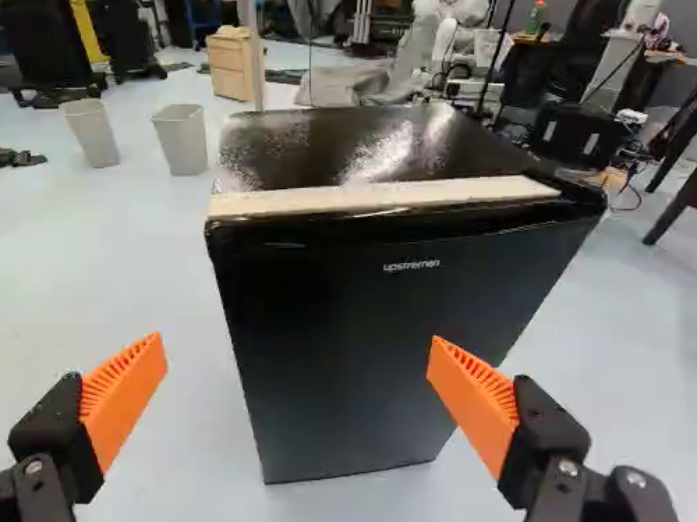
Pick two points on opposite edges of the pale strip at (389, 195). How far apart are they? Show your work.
Actual size ≈ 42.9 cm
Opposite edges: (209, 207), (548, 186)
Size in the image = sqrt((548 - 209)^2 + (207 - 186)^2) = 340 px
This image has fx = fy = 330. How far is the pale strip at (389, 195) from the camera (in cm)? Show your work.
Distance = focal length * actual size / size in the image = 330 * 42.9 / 340 = 41.6 cm
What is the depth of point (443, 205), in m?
0.397
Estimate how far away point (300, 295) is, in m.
0.430
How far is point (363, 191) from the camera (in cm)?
41.9
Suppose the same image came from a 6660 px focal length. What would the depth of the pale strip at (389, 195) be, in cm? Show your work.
Distance = focal length * actual size / size in the image = 6660 * 42.9 / 340 = 840.3 cm
